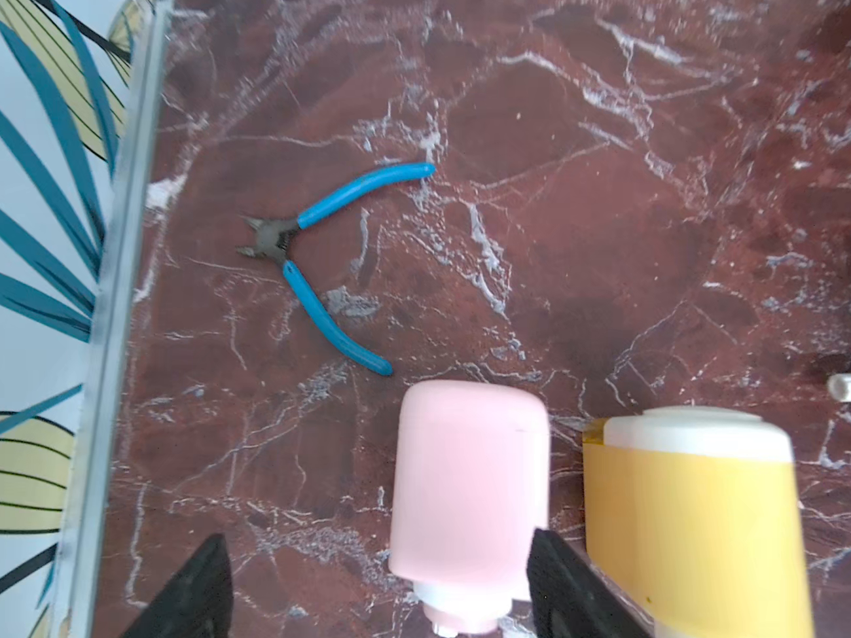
State the lateral offset of the pink pencil sharpener at (467, 487) with respect to the gripper tips.
(A) right by 1 inch
(B) left by 1 inch

A

Gripper aimed at the yellow sharpener at (691, 522), within 2 inches?
(A) No
(B) Yes

A

Along the viewing direction, how far away is the yellow sharpener at (691, 522)? A rough figure will do.

5 inches

